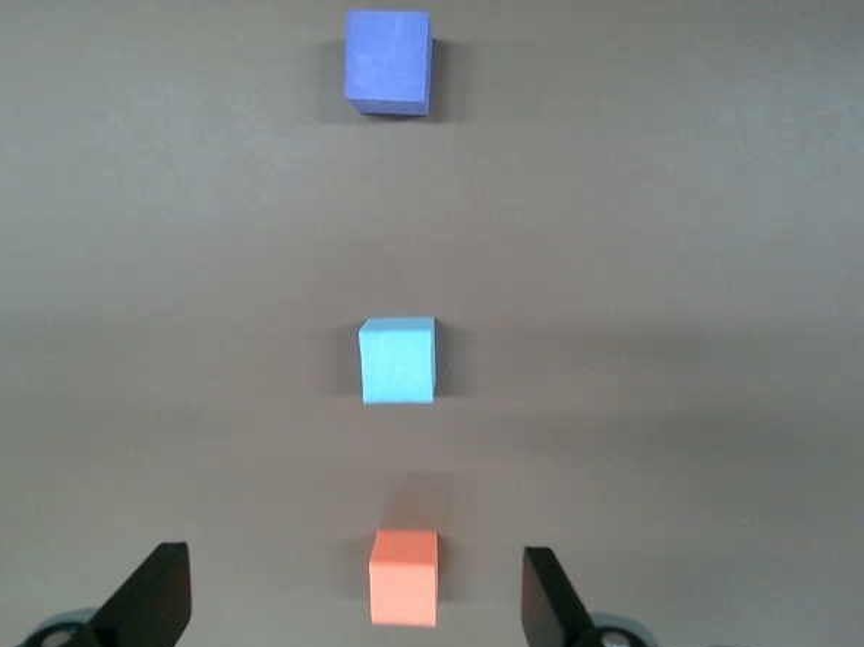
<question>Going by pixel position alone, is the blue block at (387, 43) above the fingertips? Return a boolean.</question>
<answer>true</answer>
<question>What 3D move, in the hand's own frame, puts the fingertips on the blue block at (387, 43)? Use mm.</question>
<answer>right 5 mm, up 255 mm and forward 277 mm</answer>
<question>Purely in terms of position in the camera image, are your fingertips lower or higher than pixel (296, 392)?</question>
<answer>lower</answer>
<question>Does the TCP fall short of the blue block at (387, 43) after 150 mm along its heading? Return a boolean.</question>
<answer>true</answer>
